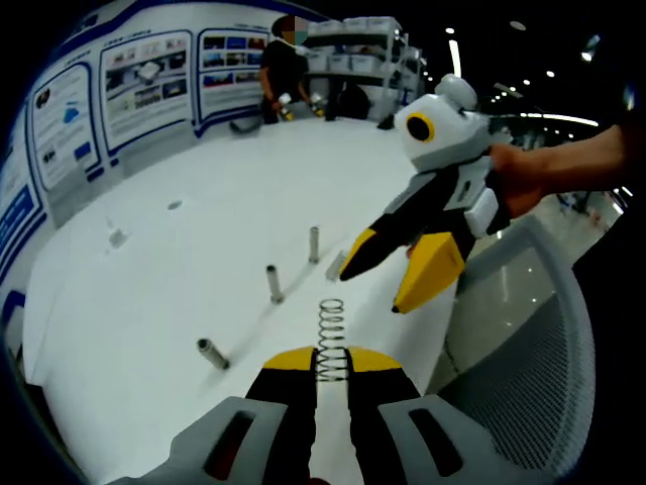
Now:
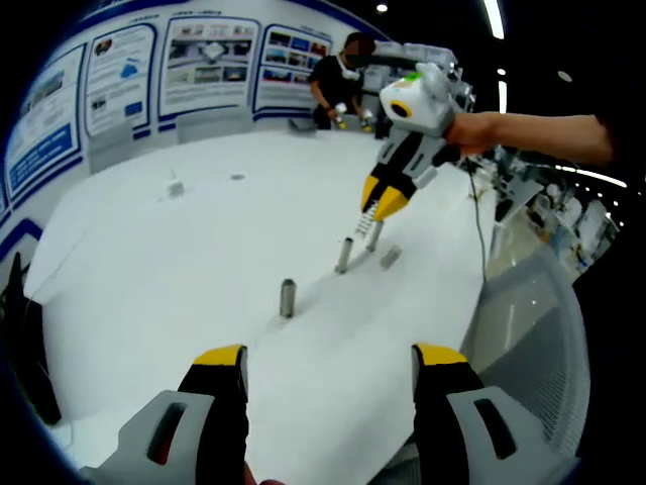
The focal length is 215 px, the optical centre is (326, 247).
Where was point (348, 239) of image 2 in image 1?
[270, 268]
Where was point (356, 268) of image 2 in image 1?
[296, 290]
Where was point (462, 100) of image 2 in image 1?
[414, 64]
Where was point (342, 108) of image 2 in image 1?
[286, 99]
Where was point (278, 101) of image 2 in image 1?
[223, 105]
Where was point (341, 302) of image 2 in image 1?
[281, 339]
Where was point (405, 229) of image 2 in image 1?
[357, 223]
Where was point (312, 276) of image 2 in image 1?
[247, 312]
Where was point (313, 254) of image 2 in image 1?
[248, 283]
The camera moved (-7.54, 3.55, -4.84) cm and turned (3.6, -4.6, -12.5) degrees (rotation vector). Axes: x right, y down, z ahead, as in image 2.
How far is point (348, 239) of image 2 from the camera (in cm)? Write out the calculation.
Match in image 1: (270, 268)
Lens distortion: small
Corrected for the turn = (270, 268) rotated by (-3.6, 4.6, 12.5) degrees = (283, 270)
Shift in x = 283 - 348 = -65 px
Pixels from centre = 283 - 326 = -43 px
Depth = (focal length * move right - pixels from centre * move ahead) / shift = (215 * (-7.54) - (-43) * (-4.84)) / (-65) = (-1621.1 - 208.12) / (-65) = -1829.22 / (-65) = 28.1 cm
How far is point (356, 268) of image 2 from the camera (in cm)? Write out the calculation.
Match in image 1: (296, 290)
Lens distortion: small
Corrected for the turn = (296, 290) rotated by (-3.6, 4.6, 12.5) degrees = (303, 298)
Shift in x = 303 - 356 = -53 px
Pixels from centre = 303 - 326 = -23 px
Depth = (focal length * move right - pixels from centre * move ahead) / shift = (215 * (-7.54) - (-23) * (-4.84)) / (-53) = (-1621.1 - 111.32) / (-53) = -1732.42 / (-53) = 32.7 cm
